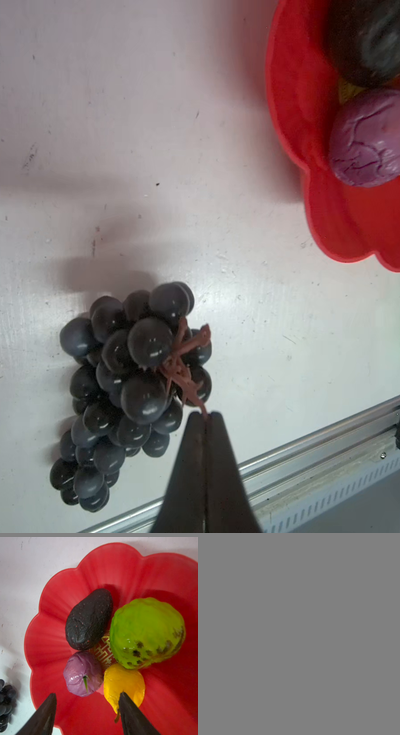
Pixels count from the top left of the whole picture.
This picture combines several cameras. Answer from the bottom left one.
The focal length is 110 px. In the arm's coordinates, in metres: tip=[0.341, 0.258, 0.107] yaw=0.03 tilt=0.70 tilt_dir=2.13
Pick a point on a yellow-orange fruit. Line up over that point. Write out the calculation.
Yellow-orange fruit: pixel (122, 683)
Where the gripper would land: (102, 681)
Offset right in the picture ≈ 0.025 m
Offset up in the picture ≈ 0.003 m
Picture right, in the arm's axes = (cos(yaw), sin(yaw)) = (cos(0.03), sin(0.03)) = (1.000, 0.030)
Picture up, in the arm's axes = (-sin(yaw), cos(yaw)) = (-0.030, 1.000)
Move = offset right × picture right + offset up × picture up = 0.025 × (1.000, 0.030) + 0.003 × (-0.030, 1.000) = (0.025, 0.004) m
Goal = tip + move = (0.341, 0.258) + (0.025, 0.004) = (0.366, 0.262) m
Length of the move = √(0.025² + 0.004²) = 0.025 m
Already lined up (within 0.02 m)? 0.025 ≥ 0.02, so no
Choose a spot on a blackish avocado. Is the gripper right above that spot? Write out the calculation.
Blackish avocado: pixel (88, 623)
Where the gripper would land: (102, 681)
Offset right in the picture ≈ -0.014 m
Offset up in the picture ≈ 0.070 m
Picture right, in the arm's axes = (cos(yaw), sin(yaw)) = (cos(0.03), sin(0.03)) = (1.000, 0.030)
Picture up, in the arm's axes = (-sin(yaw), cos(yaw)) = (-0.030, 1.000)
Move = offset right × picture right + offset up × picture up = -0.014 × (1.000, 0.030) + 0.070 × (-0.030, 1.000) = (-0.016, 0.070) m
Goal = tip + move = (0.341, 0.258) + (-0.016, 0.070) = (0.325, 0.328) m
Length of the move = √((-0.016)² + 0.070²) = 0.072 m
Lined up (within 0.02 m)? 0.072 ≥ 0.02, so no
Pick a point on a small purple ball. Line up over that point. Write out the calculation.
Small purple ball: pixel (83, 674)
Where the gripper would land: (102, 681)
Offset right in the picture ≈ -0.022 m
Offset up in the picture ≈ 0.011 m
Picture right, in the arm's axes = (cos(yaw), sin(yaw)) = (cos(0.03), sin(0.03)) = (1.000, 0.030)
Picture up, in the arm's axes = (-sin(yaw), cos(yaw)) = (-0.030, 1.000)
Move = offset right × picture right + offset up × picture up = -0.022 × (1.000, 0.030) + 0.011 × (-0.030, 1.000) = (-0.022, 0.010) m
Goal = tip + move = (0.341, 0.258) + (-0.022, 0.010) = (0.319, 0.268) m
Length of the move = √((-0.022)² + 0.010²) = 0.024 m
Already lined up (within 0.02 m)? 0.024 ≥ 0.02, so no
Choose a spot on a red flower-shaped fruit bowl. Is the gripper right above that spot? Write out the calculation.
Red flower-shaped fruit bowl: pixel (192, 580)
Where the gripper would land: (102, 681)
Offset right in the picture ≈ 0.097 m
Offset up in the picture ≈ 0.104 m
Picture right, in the arm's axes = (cos(yaw), sin(yaw)) = (cos(0.03), sin(0.03)) = (1.000, 0.030)
Picture up, in the arm's axes = (-sin(yaw), cos(yaw)) = (-0.030, 1.000)
Move = offset right × picture right + offset up × picture up = 0.097 × (1.000, 0.030) + 0.104 × (-0.030, 1.000) = (0.094, 0.107) m
Goal = tip + move = (0.341, 0.258) + (0.094, 0.107) = (0.435, 0.365) m
Length of the move = √(0.094² + 0.107²) = 0.142 m
Lined up (within 0.02 m)? 0.142 ≥ 0.02, so no
